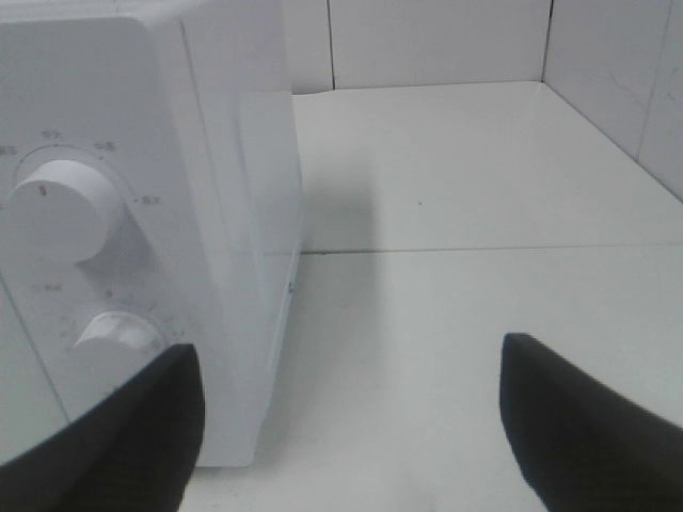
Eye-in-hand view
Find the distance between the spot at pixel <458, 302> and the camera. I need it in cm.
44.0

Is it the spot at pixel <94, 184> or the spot at pixel <211, 490> that's farther from the camera?
spot at pixel <211, 490>

The spot at pixel <399, 438> vs the spot at pixel <577, 96>: is the first one farther from the camera?
No

